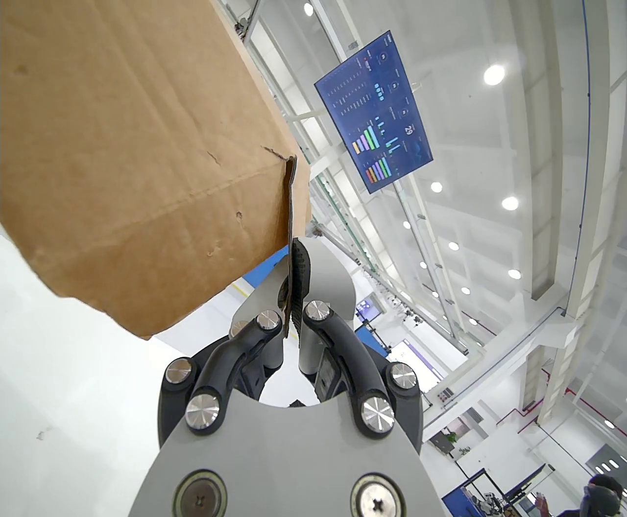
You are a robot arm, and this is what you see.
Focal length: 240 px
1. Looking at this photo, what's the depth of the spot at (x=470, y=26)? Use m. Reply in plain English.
The picture puts the spot at (x=470, y=26) at a depth of 2.08 m.
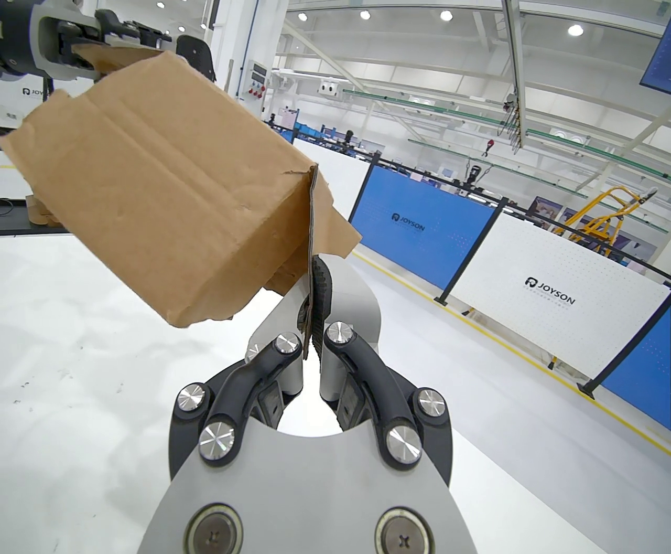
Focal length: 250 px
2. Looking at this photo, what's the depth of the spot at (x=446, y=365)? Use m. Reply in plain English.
The picture puts the spot at (x=446, y=365) at a depth of 1.69 m.
